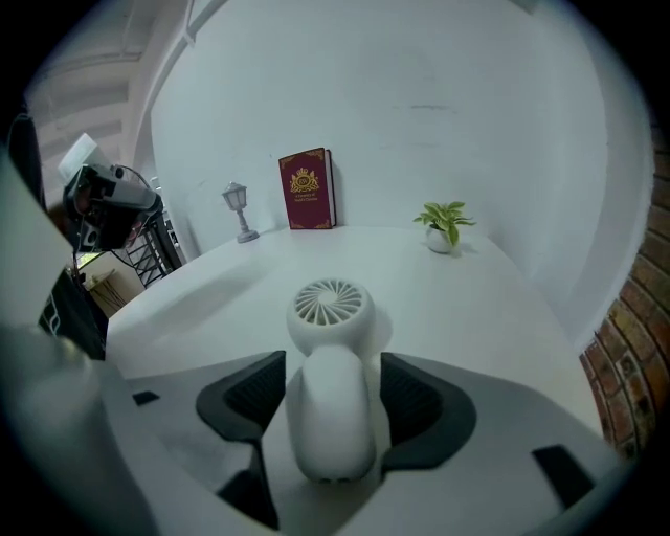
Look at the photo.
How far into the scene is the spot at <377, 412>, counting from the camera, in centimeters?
8.2cm
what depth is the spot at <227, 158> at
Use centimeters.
50.7cm
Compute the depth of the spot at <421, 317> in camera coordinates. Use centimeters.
14.9cm
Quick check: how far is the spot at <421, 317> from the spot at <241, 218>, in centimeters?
53.4cm
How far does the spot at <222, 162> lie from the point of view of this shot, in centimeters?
52.8cm
